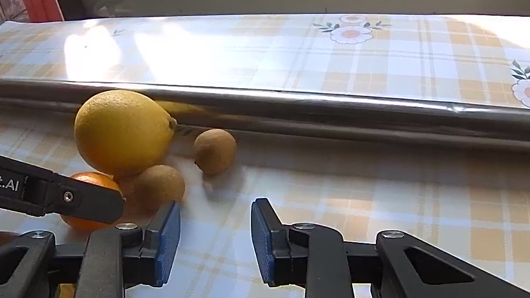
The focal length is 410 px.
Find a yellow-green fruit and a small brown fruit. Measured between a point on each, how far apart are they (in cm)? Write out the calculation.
Yellow-green fruit: pixel (123, 132), depth ~ 23.4 cm
Small brown fruit: pixel (216, 144), depth ~ 23.9 cm
Offset across the image ~ 5.5 cm
Depth offset = 23.9 - 23.4 = 0.5 cm
Distance = sqrt(offset across the image**2 + depth offset**2) = sqrt(5.5**2 + 0.5**2) = 5.5 cm
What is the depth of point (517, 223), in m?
0.163
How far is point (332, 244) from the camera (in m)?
0.087
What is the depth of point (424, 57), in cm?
29.6
